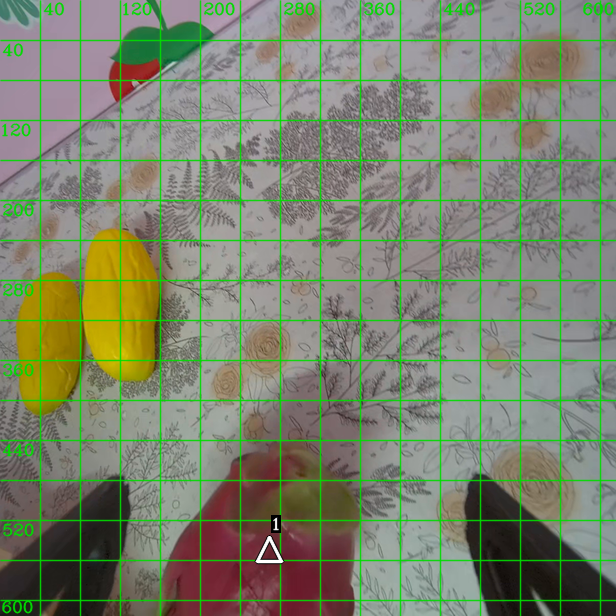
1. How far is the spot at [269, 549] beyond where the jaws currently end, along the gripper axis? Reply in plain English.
2.8cm in the pointing direction.
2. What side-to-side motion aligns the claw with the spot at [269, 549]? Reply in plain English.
1.1cm to the left.
